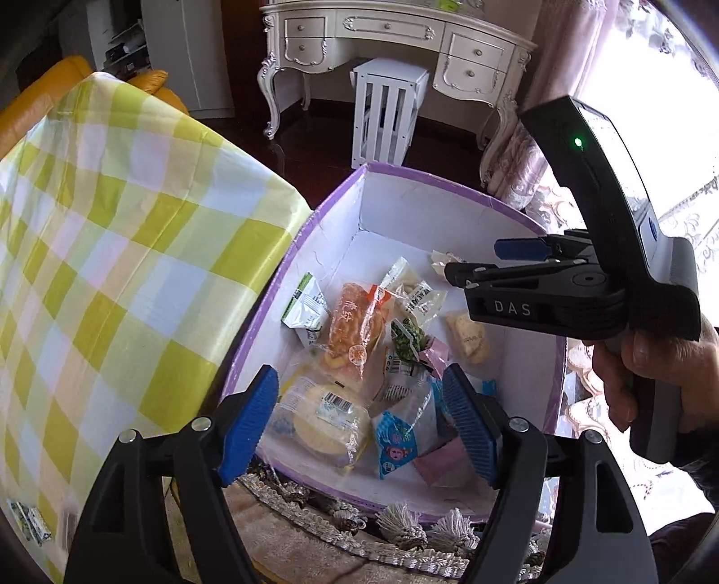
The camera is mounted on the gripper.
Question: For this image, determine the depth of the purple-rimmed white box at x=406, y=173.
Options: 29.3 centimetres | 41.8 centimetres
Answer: 29.3 centimetres

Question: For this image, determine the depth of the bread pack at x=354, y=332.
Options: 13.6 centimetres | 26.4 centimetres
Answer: 26.4 centimetres

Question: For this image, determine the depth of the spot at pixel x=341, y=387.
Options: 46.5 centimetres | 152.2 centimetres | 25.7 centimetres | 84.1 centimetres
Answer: 25.7 centimetres

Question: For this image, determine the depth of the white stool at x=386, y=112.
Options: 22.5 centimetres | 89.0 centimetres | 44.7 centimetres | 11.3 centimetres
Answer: 89.0 centimetres

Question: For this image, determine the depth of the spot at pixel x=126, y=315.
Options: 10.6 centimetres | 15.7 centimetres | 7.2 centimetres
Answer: 15.7 centimetres

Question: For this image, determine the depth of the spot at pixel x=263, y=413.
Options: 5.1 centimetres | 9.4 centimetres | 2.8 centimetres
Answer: 9.4 centimetres

